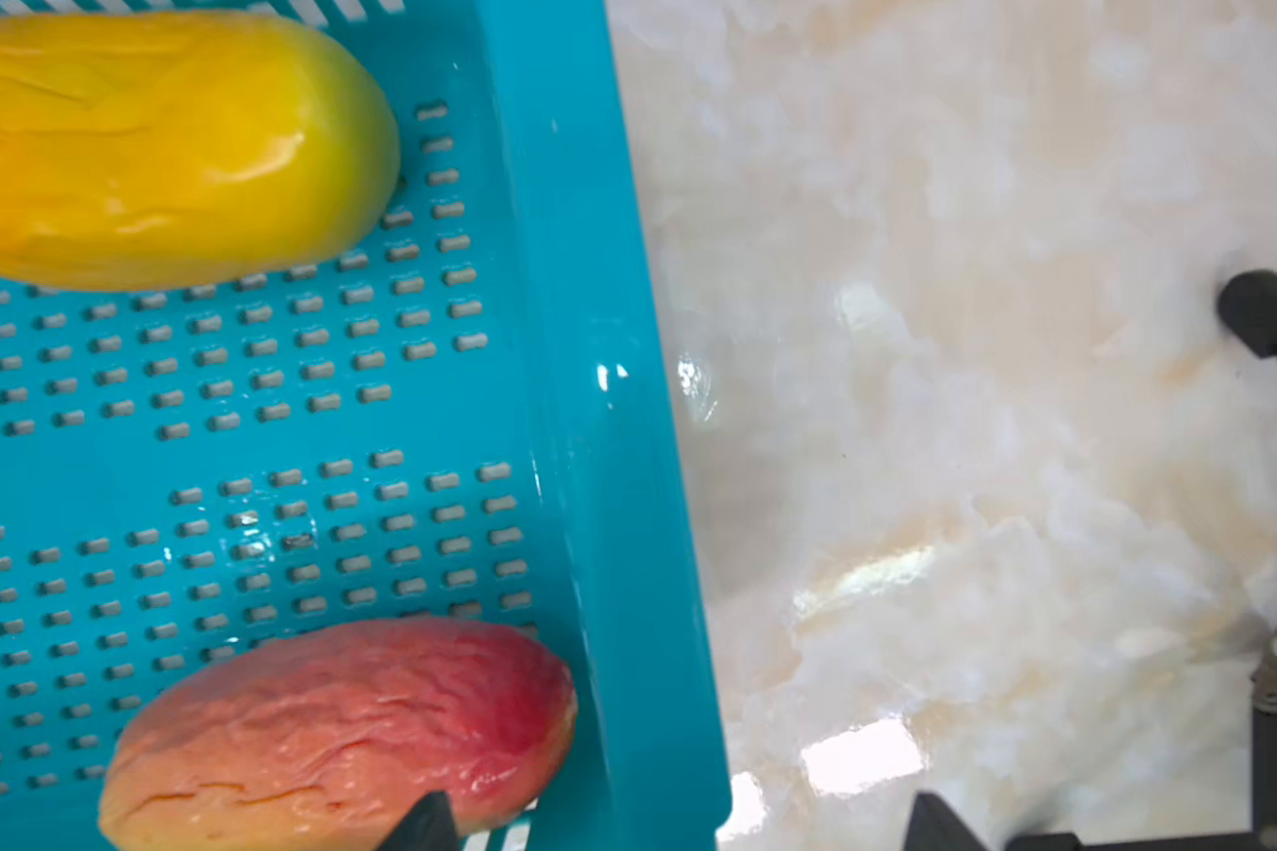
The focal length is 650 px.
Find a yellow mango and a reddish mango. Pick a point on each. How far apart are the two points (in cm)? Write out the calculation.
Yellow mango: pixel (134, 151), depth ~ 13.9 cm
Reddish mango: pixel (335, 747), depth ~ 14.3 cm
Gap across the image ~ 12.6 cm
Depth gap = 14.3 - 13.9 = 0.4 cm
Distance = sqrt(gap across the image**2 + depth gap**2) = sqrt(12.6**2 + 0.4**2) = 12.6 cm
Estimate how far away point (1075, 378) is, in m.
0.19
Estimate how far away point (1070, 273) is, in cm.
19.0
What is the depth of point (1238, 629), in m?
0.19
